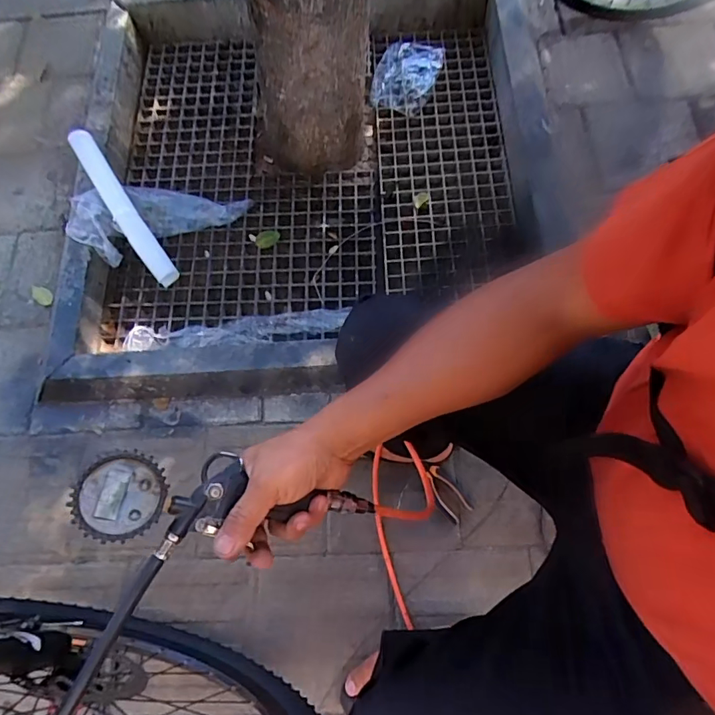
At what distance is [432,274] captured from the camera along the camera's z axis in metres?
1.12

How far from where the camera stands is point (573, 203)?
1.08 m

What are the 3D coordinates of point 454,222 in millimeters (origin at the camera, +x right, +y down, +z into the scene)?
(232, -321, 1152)

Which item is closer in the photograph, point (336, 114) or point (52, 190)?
point (336, 114)

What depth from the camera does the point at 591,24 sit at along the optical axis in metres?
1.24

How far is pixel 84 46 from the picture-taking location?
1.27 meters

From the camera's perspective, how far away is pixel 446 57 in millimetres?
1270

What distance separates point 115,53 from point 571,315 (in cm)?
130.9

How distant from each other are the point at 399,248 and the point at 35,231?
851mm

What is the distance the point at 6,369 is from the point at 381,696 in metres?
1.03

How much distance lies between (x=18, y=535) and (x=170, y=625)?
0.36 meters

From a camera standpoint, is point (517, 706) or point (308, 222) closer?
point (517, 706)

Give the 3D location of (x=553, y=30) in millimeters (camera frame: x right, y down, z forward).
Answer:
(505, -844, 1244)

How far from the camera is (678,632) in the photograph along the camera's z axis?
1.008 feet

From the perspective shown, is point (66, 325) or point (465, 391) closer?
point (465, 391)

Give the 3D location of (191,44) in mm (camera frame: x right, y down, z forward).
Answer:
(-427, -806, 1249)

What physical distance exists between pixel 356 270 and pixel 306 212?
0.613 ft

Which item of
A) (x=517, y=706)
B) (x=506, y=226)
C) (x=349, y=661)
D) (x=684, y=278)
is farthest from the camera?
(x=506, y=226)

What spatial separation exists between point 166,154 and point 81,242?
31.8cm

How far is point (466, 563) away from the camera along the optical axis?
2.881 ft

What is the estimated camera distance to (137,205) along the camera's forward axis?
1110 millimetres

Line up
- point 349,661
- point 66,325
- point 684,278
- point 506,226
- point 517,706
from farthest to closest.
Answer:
point 506,226 > point 66,325 > point 349,661 > point 517,706 > point 684,278

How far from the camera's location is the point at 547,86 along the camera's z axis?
1.18 meters
